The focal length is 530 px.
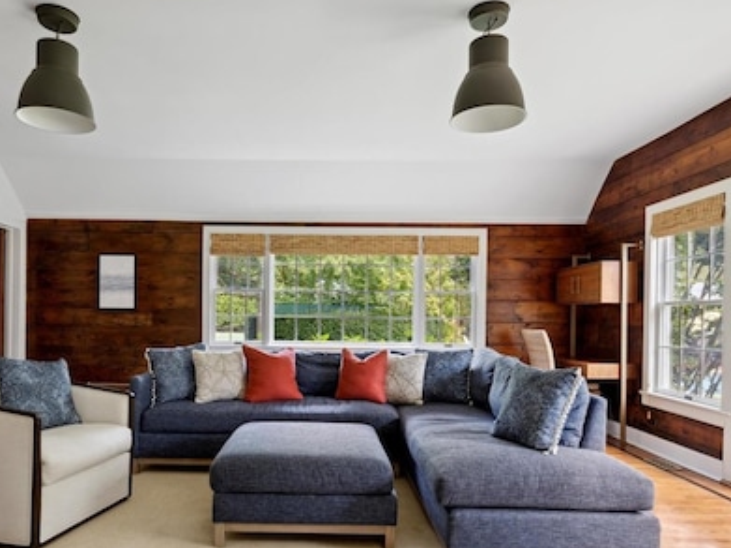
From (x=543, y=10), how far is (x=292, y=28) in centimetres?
115

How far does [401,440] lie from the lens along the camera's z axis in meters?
3.58

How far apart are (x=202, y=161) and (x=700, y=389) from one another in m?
4.41

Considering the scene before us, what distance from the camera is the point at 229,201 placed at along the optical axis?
527 centimetres

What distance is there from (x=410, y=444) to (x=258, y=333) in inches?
113

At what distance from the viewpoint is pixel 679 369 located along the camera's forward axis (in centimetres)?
419

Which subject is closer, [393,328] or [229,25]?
[229,25]

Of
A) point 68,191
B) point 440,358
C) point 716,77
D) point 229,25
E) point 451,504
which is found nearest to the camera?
point 451,504

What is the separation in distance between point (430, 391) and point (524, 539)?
1984 mm

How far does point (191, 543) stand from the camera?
2354mm

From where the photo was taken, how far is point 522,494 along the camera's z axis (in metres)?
2.16

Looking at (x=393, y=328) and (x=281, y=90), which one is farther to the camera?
(x=393, y=328)

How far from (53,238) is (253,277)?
209 centimetres

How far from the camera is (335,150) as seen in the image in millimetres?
4623

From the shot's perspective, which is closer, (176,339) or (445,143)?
(445,143)

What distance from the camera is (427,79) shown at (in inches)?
129

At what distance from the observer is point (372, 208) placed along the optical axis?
17.7 ft

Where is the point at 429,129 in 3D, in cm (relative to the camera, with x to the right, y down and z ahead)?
(46, -106, 414)

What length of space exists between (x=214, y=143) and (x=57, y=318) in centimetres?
264

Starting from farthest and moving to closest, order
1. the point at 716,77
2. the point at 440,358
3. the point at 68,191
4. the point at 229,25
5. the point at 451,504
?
the point at 68,191
the point at 440,358
the point at 716,77
the point at 229,25
the point at 451,504

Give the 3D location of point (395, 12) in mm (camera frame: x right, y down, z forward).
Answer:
(124, -1177, 2545)

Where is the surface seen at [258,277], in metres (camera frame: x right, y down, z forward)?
(-1.13, 0.05, 5.52)

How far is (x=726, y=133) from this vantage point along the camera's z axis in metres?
3.74
